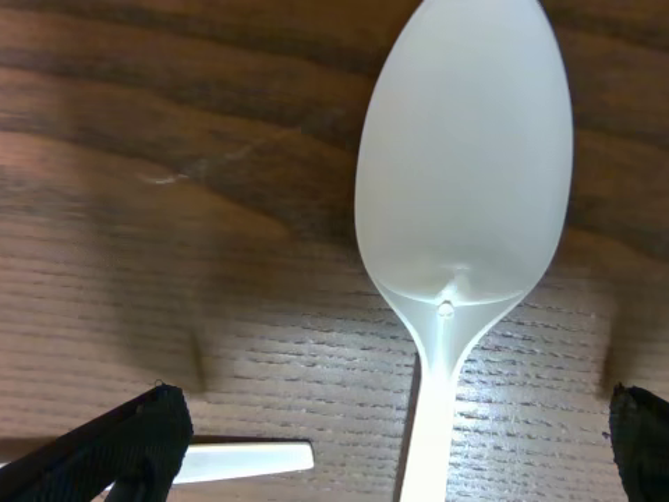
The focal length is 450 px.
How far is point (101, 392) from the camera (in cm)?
10.5
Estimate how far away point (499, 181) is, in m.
0.081
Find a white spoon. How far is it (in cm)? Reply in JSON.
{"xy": [463, 176], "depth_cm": 8.1}
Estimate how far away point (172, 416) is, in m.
0.090
